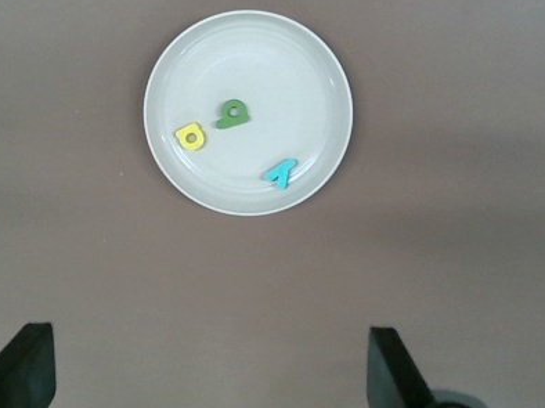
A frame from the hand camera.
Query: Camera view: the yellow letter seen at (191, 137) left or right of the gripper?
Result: left
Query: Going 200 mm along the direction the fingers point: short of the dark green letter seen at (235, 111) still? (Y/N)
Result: Y
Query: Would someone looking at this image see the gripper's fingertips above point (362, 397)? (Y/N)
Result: Y
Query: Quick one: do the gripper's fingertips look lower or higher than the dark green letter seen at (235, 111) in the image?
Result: lower
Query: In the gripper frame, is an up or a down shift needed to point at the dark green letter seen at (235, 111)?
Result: up
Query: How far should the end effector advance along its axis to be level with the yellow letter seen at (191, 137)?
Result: approx. 0.372 m
